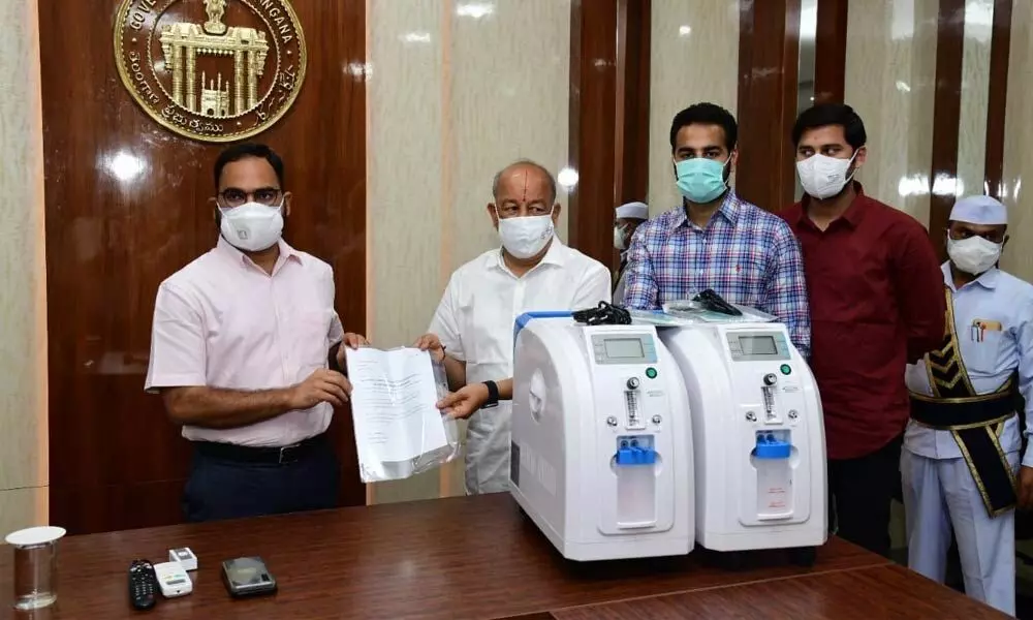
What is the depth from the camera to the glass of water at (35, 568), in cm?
133.4
